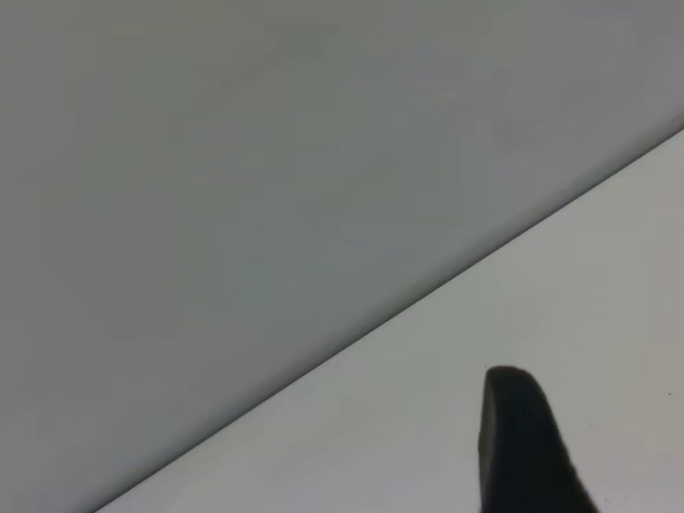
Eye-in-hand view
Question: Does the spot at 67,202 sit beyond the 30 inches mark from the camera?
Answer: No

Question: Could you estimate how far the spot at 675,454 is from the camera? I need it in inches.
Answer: 16 inches

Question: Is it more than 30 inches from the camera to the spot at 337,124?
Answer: No

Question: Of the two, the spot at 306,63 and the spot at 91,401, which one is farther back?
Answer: The spot at 91,401

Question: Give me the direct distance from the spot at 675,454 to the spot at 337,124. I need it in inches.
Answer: 10 inches

